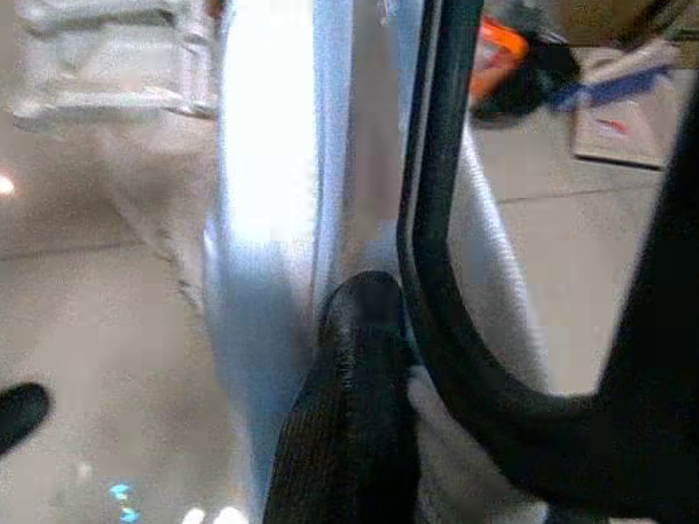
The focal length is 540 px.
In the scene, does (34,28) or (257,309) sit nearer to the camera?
(257,309)

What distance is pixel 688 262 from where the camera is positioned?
0.052 m

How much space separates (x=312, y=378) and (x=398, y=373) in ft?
0.042

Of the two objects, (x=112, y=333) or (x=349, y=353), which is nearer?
(x=349, y=353)

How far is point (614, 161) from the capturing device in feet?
3.560

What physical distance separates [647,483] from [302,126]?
0.080 m

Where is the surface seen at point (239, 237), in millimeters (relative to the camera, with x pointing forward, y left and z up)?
(103, 21, 5)

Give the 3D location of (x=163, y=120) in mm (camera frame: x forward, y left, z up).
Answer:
(845, 293, 222)

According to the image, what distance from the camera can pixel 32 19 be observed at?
2.838 feet

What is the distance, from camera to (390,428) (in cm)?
6.1

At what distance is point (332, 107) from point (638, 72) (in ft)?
3.839

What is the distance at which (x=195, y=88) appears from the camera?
0.856 metres

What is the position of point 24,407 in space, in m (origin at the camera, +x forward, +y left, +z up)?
(0.666, 0.401, -0.179)

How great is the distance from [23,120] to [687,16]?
3.937ft

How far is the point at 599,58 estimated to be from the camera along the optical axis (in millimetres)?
1061

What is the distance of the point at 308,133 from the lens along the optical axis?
10.3 centimetres

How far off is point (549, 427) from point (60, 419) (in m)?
0.751

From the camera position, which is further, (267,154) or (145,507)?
(145,507)

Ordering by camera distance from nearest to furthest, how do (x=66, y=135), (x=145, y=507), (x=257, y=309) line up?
(x=257, y=309)
(x=145, y=507)
(x=66, y=135)

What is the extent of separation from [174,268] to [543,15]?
79.3 cm

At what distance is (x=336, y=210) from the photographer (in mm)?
99

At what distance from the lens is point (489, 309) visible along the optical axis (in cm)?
6.8

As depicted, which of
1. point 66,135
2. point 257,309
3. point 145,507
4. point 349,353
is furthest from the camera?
point 66,135
